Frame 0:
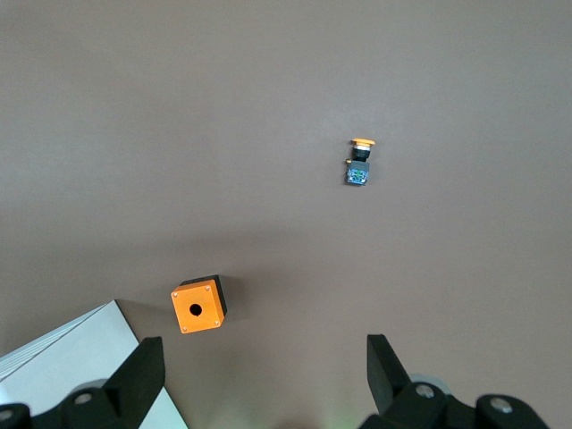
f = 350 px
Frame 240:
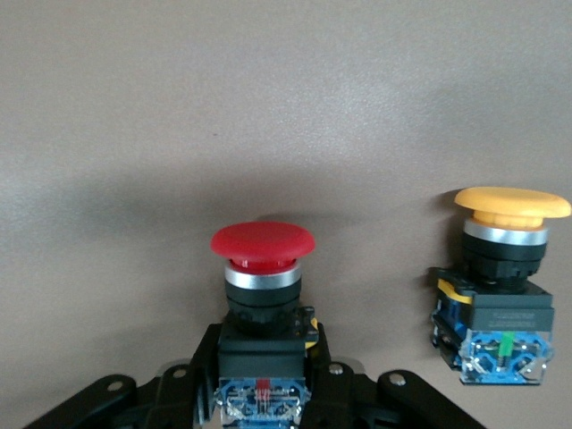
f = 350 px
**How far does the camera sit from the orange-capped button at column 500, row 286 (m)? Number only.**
0.129

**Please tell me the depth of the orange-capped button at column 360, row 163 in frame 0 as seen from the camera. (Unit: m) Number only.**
0.587

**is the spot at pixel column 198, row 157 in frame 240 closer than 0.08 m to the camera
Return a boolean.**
False

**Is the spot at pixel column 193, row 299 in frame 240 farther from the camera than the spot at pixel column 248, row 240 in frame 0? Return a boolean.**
False

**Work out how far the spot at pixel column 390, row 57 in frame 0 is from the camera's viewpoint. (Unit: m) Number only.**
0.587

